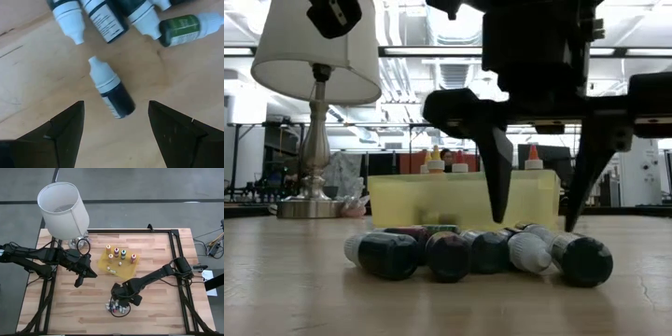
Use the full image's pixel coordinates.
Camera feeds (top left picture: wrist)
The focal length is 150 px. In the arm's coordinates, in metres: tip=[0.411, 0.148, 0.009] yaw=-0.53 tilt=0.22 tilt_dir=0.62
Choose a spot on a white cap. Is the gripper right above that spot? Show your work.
White cap: at (104, 75)
Where the gripper would land: (120, 108)
Gap right in the picture ≈ -0.011 m
Gap up in the picture ≈ 0.023 m
Picture right, in the arm's axes = (cos(yaw), sin(yaw)) = (cos(-0.53), sin(-0.53)) = (0.863, -0.506)
Picture up, in the arm's axes = (-sin(yaw), cos(yaw)) = (0.506, 0.863)
Move = gap right × picture right + gap up × picture up = -0.011 × (0.863, -0.506) + 0.023 × (0.506, 0.863) = (0.002, 0.025) m
Goal = tip + move = (0.411, 0.148) + (0.002, 0.025) = (0.413, 0.173) m
Distance to move = √(0.002² + 0.025²) = 0.025 m
Lined up (within 0.02 m)? 0.025 ≥ 0.02, so no
